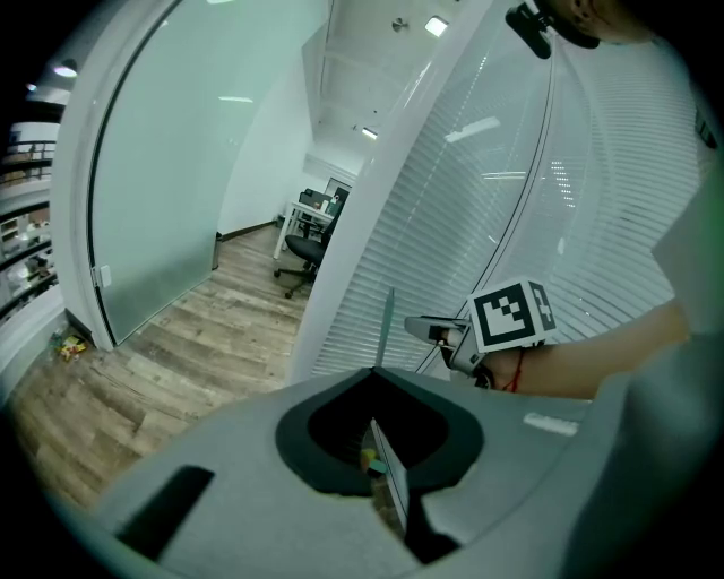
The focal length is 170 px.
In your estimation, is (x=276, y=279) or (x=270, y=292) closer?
(x=270, y=292)

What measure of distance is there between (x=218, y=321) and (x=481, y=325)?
4.123 feet

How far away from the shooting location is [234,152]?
2.622 feet

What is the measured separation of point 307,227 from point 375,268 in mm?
1578

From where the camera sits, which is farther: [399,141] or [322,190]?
[322,190]

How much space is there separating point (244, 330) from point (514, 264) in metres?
1.342

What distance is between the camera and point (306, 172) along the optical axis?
3.889 m

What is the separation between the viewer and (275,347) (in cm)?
92.1

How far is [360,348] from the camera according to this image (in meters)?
0.508

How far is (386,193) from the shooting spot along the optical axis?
1.054 feet

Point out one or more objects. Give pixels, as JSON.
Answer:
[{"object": "handle", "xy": [386, 327]}]

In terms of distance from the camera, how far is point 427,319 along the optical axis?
23.8cm

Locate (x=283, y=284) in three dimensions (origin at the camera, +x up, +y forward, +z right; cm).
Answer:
(1.4, 161.1, -84.6)

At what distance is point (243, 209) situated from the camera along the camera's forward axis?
2021mm

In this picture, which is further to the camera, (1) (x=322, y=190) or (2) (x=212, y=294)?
(1) (x=322, y=190)

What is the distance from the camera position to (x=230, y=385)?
1.944 feet

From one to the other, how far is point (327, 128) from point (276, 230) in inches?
116.58

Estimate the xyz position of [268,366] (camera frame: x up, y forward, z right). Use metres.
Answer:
(-0.434, 0.788, -0.528)
